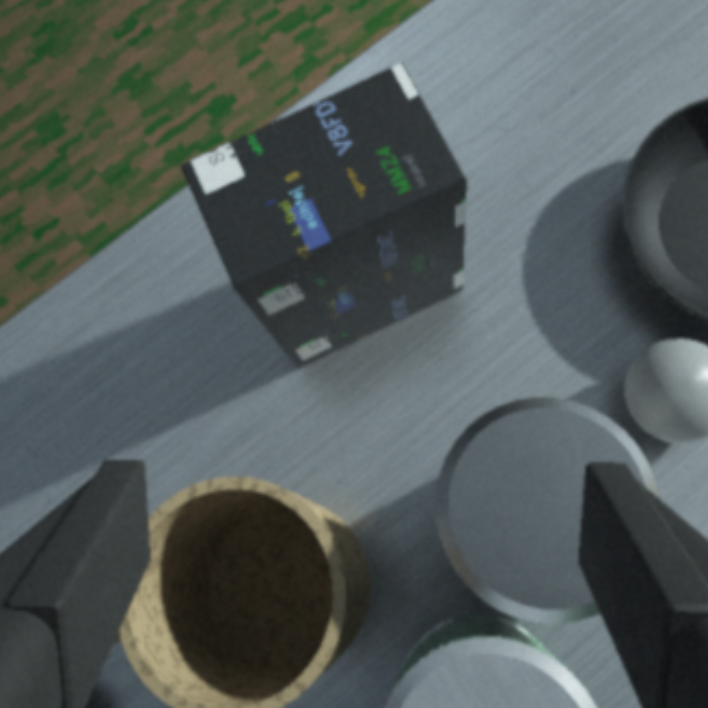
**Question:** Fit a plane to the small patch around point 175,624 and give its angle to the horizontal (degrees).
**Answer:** Approx. 89°.

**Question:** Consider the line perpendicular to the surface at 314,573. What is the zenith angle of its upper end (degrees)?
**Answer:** Approx. 0°.

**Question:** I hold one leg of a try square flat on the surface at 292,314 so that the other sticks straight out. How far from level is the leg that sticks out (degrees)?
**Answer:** Approx. 0°.

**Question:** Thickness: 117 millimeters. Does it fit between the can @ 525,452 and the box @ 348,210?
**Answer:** No.

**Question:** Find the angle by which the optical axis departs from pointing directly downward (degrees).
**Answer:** Approx. 14°.

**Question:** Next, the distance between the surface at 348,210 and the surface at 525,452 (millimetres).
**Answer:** Approx. 95 millimeters.

